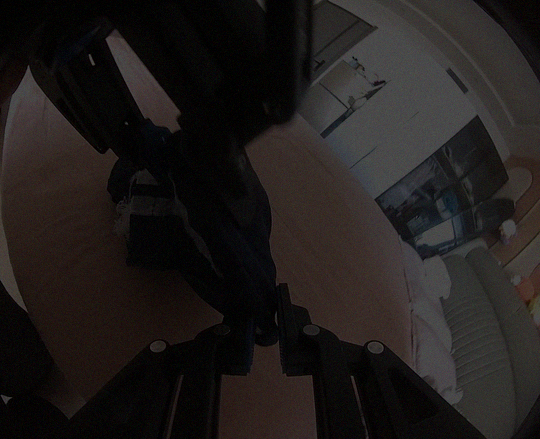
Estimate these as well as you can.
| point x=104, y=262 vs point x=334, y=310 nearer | point x=104, y=262 |
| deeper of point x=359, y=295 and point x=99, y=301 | point x=359, y=295 |
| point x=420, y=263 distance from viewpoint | 96.3 cm |
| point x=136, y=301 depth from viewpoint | 14.6 cm |
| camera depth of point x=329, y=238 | 42.2 cm |
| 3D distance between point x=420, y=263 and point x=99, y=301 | 132.9 cm |
